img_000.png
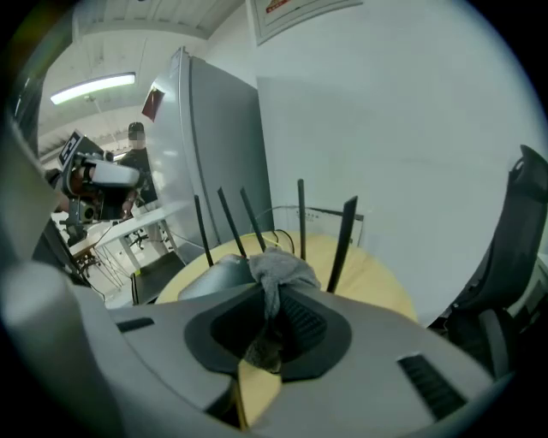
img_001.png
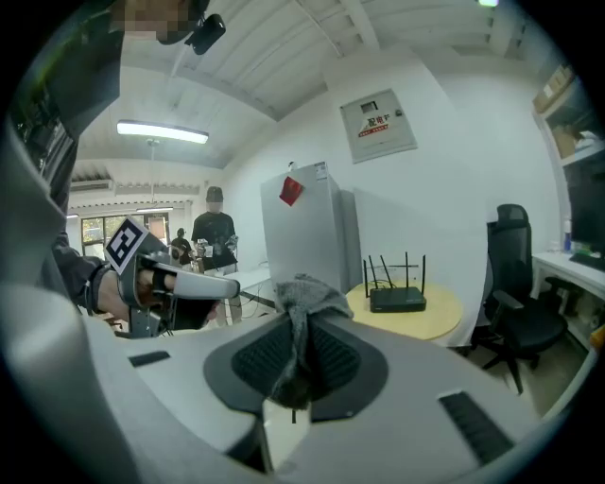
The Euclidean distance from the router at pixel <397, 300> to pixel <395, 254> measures 459 mm.
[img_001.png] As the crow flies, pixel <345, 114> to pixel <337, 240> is 1094 mm.
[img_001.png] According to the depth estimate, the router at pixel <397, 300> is 551 mm from the camera.
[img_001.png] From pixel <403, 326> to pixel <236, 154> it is 3224 mm.
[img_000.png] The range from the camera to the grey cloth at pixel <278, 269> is 100 mm.
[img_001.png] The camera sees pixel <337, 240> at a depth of 866 mm.
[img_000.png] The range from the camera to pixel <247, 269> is 286 mm.
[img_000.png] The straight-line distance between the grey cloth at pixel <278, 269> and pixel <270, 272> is 7 mm.
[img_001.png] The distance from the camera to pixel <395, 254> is 909 mm.
